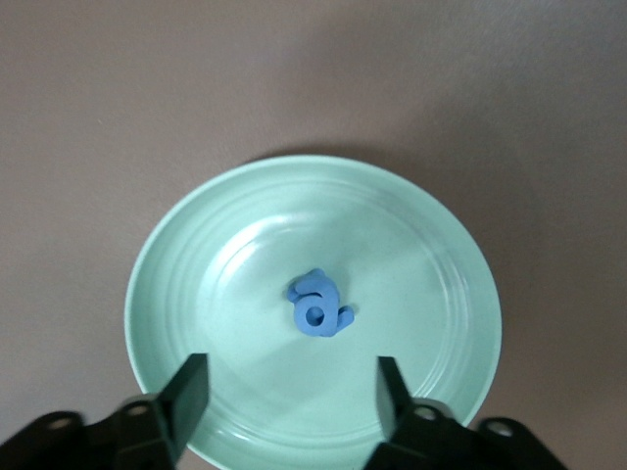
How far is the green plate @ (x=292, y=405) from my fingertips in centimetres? 8.2 cm.
